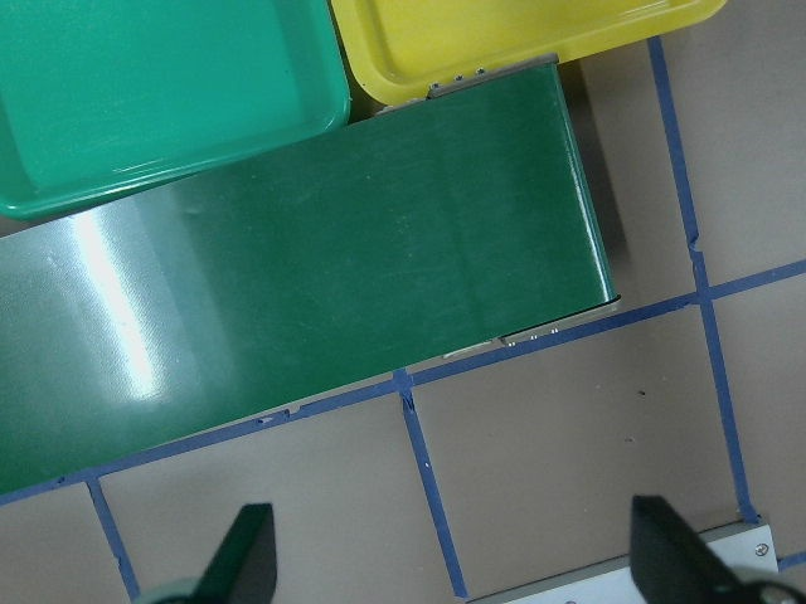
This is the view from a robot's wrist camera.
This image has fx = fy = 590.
1. how far should the hand go to the side and up or down to be in front of the green tray at (x=130, y=95)
(1) left: 201 mm, down: 172 mm
(2) right: 201 mm, up: 172 mm
(3) right: 201 mm, down: 172 mm
(4) left: 201 mm, up: 172 mm
(4)
2. Distance from the jaw tips to the green tray at (x=130, y=95) along the approach axis?
(1) 259 mm
(2) 467 mm
(1)
